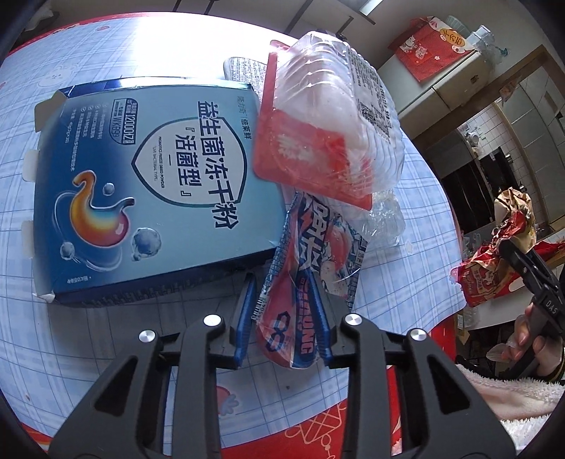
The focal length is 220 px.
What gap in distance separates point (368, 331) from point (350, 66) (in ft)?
0.47

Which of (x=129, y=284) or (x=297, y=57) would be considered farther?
(x=297, y=57)

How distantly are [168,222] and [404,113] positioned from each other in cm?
164.0

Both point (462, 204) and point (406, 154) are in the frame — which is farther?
point (462, 204)

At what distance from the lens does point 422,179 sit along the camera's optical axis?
0.991 ft

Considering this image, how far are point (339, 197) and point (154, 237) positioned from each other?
11.4cm

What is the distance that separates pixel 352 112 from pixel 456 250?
0.995 feet

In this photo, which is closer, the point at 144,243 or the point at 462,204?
the point at 144,243

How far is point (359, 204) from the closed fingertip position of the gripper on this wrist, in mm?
80

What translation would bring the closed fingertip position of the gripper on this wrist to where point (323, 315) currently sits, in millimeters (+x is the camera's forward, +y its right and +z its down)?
(-46, 17, 2)

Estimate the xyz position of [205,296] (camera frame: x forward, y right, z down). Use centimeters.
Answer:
(11.9, -4.6, 4.2)

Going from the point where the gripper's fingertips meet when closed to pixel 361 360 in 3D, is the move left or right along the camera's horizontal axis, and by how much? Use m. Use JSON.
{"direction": "right", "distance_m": 0.025}

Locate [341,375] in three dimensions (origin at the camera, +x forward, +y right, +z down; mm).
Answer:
(139, 46, 119)

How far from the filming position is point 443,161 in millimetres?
2472

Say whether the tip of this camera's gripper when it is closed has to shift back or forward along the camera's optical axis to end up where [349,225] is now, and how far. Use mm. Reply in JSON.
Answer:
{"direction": "forward", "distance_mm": 31}

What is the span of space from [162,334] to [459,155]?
3511mm

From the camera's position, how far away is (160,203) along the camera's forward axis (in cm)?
8.3

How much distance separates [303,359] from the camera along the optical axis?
105 mm

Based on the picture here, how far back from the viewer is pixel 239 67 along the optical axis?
0.19m

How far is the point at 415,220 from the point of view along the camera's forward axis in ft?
0.88

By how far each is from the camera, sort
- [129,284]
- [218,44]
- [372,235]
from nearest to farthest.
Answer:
[129,284], [372,235], [218,44]

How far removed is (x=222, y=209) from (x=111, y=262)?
0.185 feet

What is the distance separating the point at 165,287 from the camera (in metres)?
0.09

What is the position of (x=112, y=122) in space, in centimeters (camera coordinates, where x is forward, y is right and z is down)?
(7.4, -8.5, -5.2)

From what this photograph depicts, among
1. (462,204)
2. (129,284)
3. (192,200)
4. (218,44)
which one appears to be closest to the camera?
(129,284)

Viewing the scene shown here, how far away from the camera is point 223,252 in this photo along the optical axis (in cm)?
9.4

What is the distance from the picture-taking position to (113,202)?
0.07m
